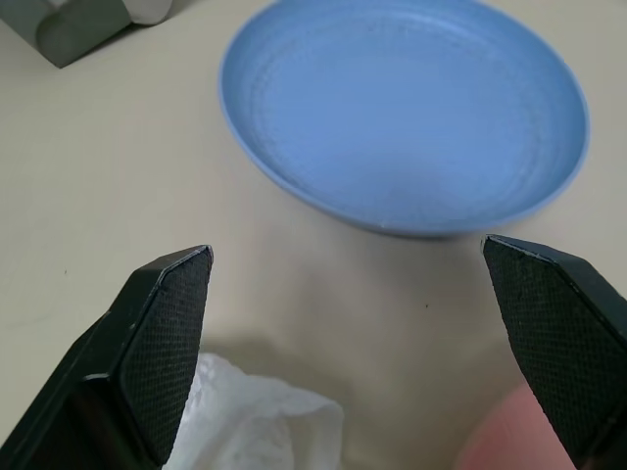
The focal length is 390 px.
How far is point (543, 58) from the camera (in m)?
0.23
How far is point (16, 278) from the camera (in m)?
0.16
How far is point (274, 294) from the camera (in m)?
0.16
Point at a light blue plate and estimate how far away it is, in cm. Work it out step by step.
Position in the image: (409, 117)
Edges: (226, 117), (587, 117)
Span in the image = 587 - 226 = 361 px
Real span ≈ 19.1 cm
Depth = focal length * real span / span in the image = 390 * 19.1 / 361 = 20.6 cm
